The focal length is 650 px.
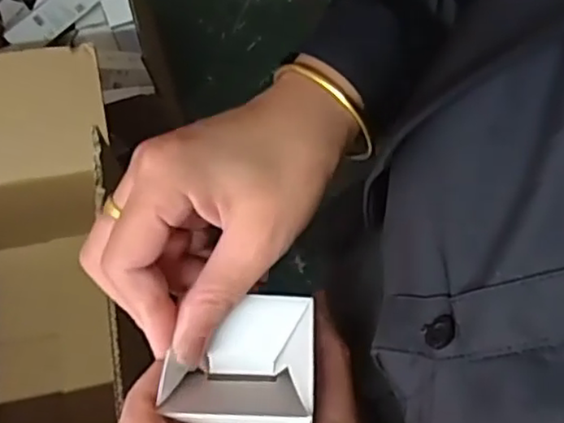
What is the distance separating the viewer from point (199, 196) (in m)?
0.277

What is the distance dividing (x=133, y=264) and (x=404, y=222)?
0.114 metres

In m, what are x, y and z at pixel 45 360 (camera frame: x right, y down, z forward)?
(-0.380, 0.233, 1.154)

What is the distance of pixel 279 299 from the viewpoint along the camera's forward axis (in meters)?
0.320

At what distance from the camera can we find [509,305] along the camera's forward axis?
20.2cm

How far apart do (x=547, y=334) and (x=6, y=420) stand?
1.070 metres

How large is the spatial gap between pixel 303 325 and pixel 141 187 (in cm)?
10.1

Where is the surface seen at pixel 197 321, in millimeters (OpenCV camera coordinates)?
(-35, 46, 296)

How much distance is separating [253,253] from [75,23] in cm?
122.9

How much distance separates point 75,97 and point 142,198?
0.612 meters

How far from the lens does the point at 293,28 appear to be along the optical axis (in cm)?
164.9

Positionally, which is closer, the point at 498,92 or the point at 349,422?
the point at 498,92

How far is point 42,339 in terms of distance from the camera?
1162mm

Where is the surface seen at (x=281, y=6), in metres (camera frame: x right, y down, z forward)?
(0.001, -0.540, 1.654)

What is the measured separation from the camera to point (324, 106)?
11.62 inches

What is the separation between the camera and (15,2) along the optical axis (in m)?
1.379

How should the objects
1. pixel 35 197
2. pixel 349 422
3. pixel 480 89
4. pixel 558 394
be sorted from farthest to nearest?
pixel 35 197, pixel 349 422, pixel 480 89, pixel 558 394

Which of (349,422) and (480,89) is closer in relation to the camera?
(480,89)

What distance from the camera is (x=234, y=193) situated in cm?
28.0

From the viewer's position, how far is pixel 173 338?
29.8 cm

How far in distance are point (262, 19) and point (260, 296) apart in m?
1.423

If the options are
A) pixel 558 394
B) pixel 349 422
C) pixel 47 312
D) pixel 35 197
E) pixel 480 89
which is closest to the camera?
pixel 558 394
